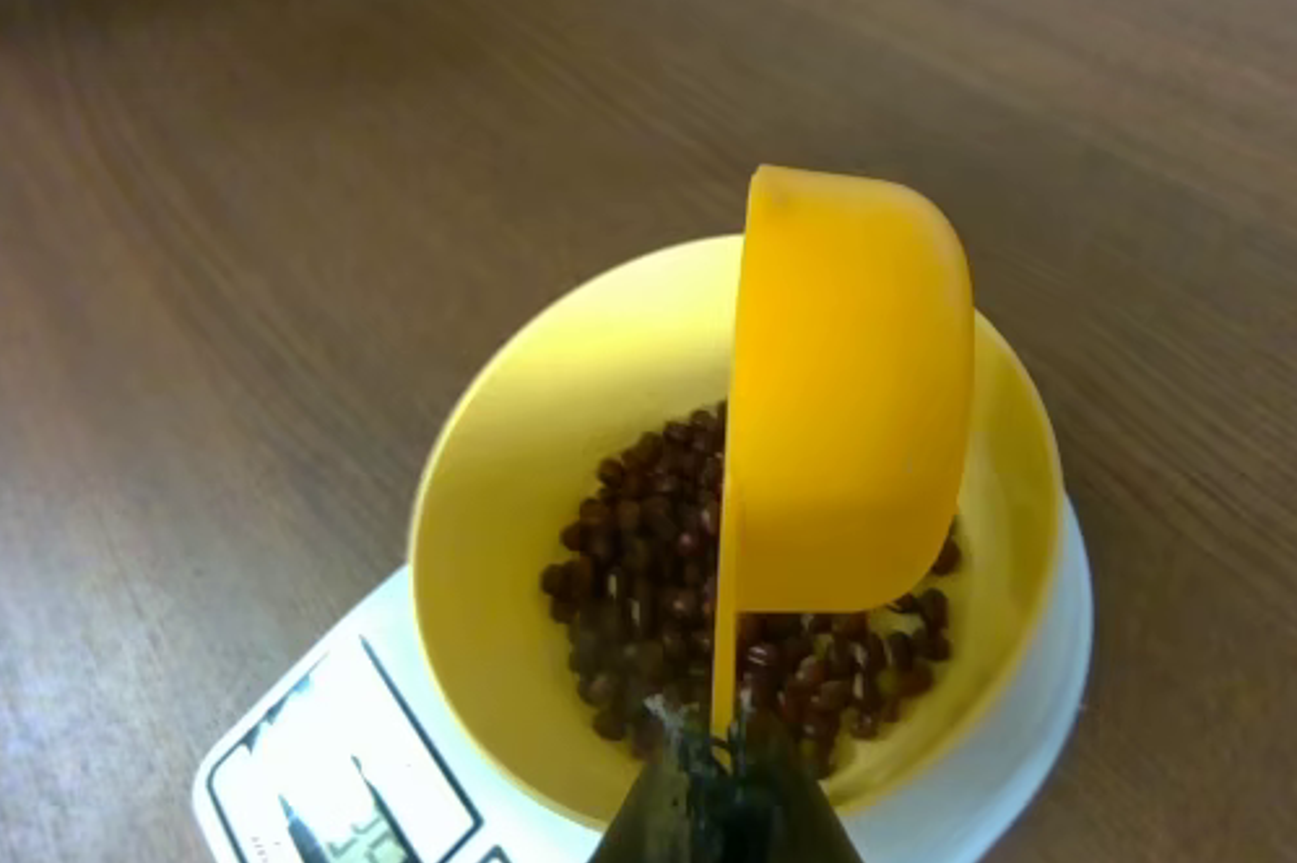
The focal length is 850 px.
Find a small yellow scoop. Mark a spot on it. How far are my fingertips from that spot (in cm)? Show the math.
Where the fingertips would meet: pixel (736, 750), depth ~ 9.5 cm
Small yellow scoop: pixel (853, 302), depth ~ 9.9 cm
Forward = object depth - fingertip depth = 9.9 - 9.5 = 0.4 cm
Right of the fingertips ~ 1.4 cm
Down from the fingertips ~ -5.1 cm
Distance = sqrt(forward**2 + right**2 + down**2) = sqrt(0.4**2 + 1.4**2 + (-5.1)**2) = 5.3 cm
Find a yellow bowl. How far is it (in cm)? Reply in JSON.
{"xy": [609, 365], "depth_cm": 19.4}
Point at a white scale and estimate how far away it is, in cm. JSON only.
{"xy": [362, 817], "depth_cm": 20.4}
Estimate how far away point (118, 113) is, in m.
0.433
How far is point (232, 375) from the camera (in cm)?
31.8
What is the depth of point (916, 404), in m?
0.097
